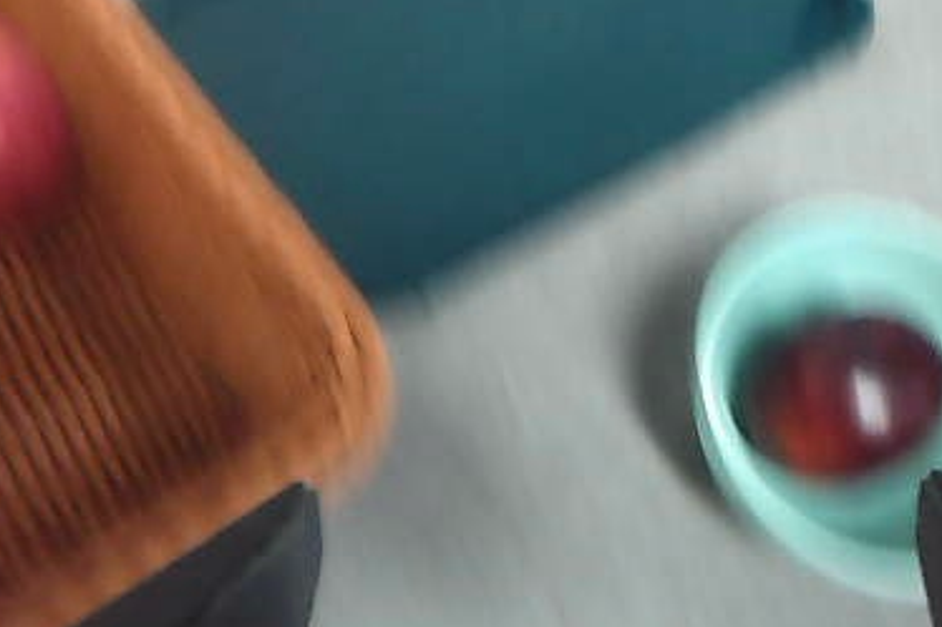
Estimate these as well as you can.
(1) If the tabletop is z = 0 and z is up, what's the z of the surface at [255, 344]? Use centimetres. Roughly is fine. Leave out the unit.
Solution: 4
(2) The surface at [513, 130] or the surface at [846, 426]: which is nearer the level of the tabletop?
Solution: surface at [513, 130]
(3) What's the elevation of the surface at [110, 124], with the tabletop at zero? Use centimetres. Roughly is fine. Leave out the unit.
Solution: 5
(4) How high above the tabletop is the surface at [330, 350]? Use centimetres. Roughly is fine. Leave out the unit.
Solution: 6
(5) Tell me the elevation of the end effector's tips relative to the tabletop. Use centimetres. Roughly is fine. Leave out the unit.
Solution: 24
